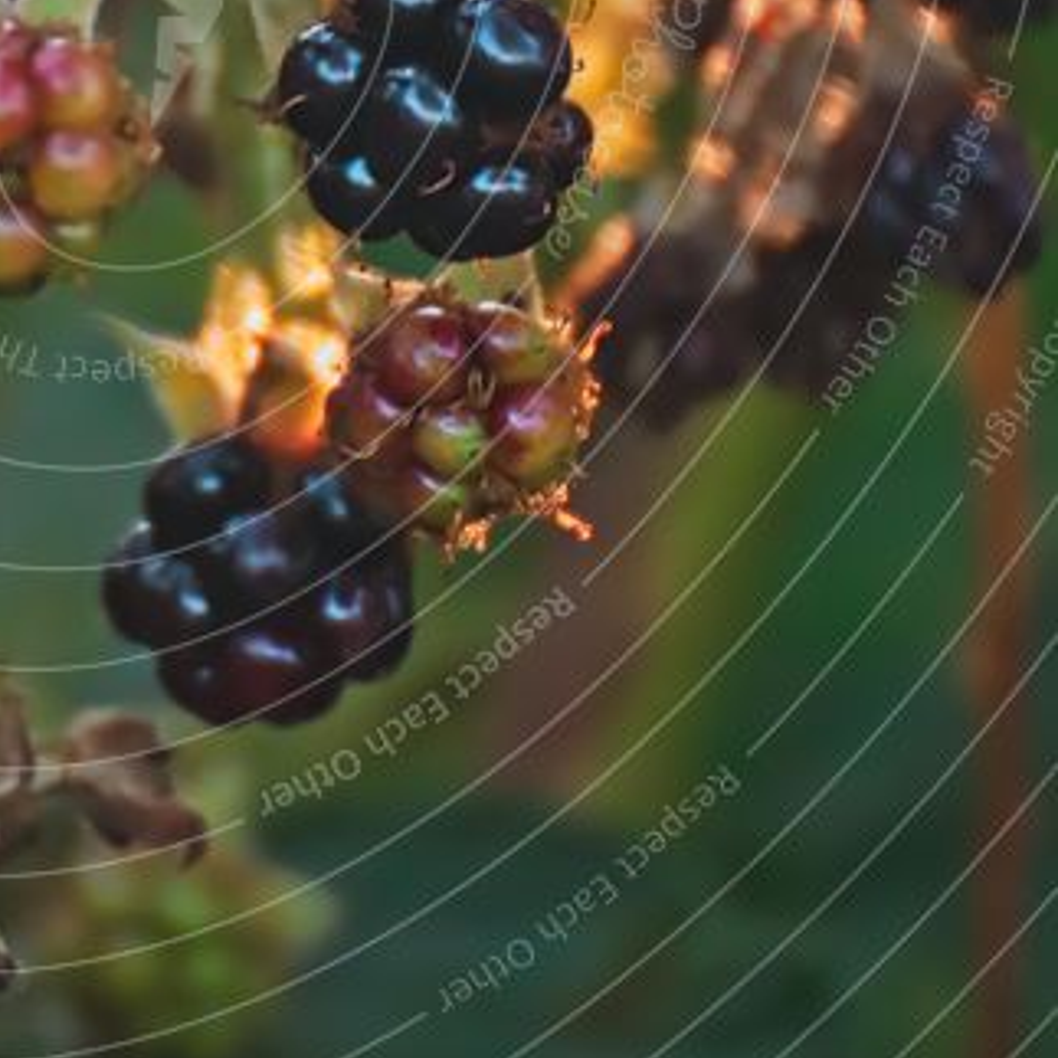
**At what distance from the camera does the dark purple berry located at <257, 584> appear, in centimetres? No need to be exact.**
Close to 23 centimetres.

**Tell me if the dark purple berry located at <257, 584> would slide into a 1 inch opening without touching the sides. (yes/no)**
Yes

